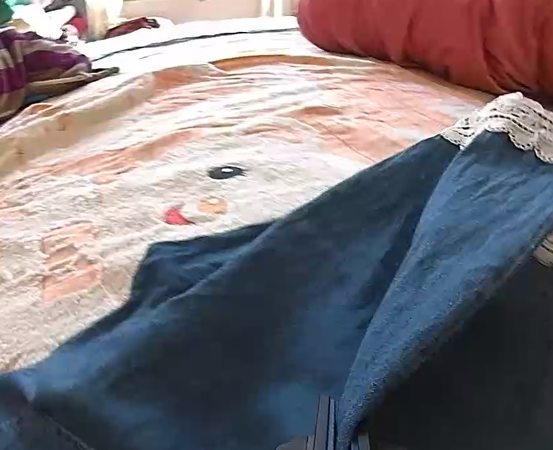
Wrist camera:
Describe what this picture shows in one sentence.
A gripper at the bottom edge is at a blue garment with pale trim, on a bed with a cartoon-face cover, with a red cushion-like roll and a striped cloth farther back.
Give the depth of the spot at pixel (170, 5) relative to the camera. I need it in centimeters.
246.4
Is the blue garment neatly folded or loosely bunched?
The blue garment is loosely bunched, not neatly folded.
Next, the distance between the spot at pixel (515, 85) and the spot at (185, 351). I need it in centimeters.
78.5
I'd like to know the distance between the spot at pixel (67, 63) and the spot at pixel (65, 211). I need it in centimeters.
59.3
Does the gap between the lens and the spot at (185, 351) exceed 8 cm? Return a boolean.
True
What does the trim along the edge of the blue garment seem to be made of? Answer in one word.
Lace
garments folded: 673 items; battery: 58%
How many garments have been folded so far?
So far, 673 items have been folded.
